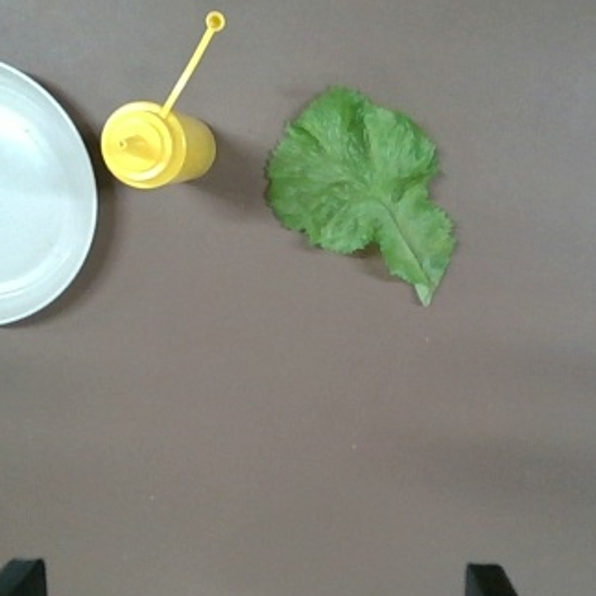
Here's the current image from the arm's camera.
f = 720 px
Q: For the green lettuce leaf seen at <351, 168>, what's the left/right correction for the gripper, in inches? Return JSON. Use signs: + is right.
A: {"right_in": 1.8}
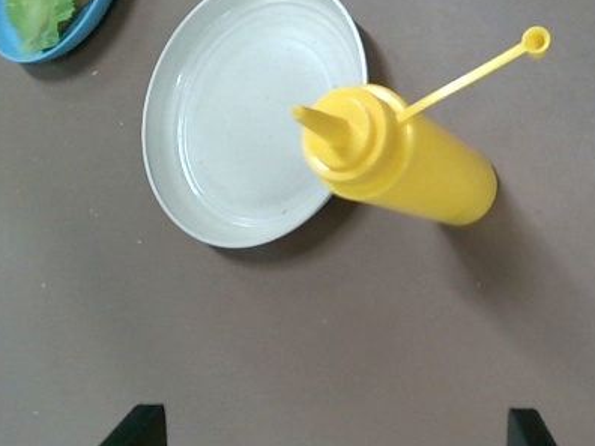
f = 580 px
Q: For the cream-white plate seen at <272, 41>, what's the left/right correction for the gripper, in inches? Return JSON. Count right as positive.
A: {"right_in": -2.6}
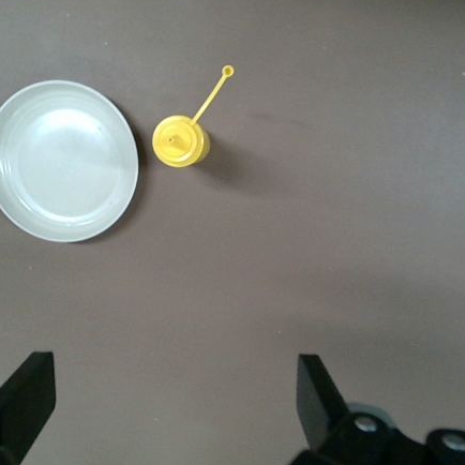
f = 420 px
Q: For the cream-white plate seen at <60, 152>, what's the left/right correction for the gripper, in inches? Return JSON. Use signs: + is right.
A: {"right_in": -6.8}
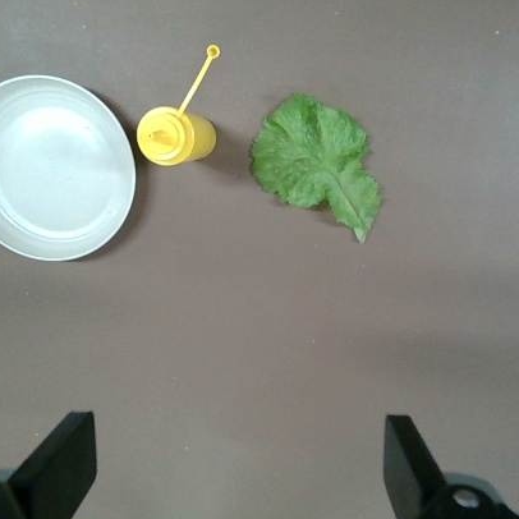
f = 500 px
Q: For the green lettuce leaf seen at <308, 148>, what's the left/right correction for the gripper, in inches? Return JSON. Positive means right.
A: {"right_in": 1.9}
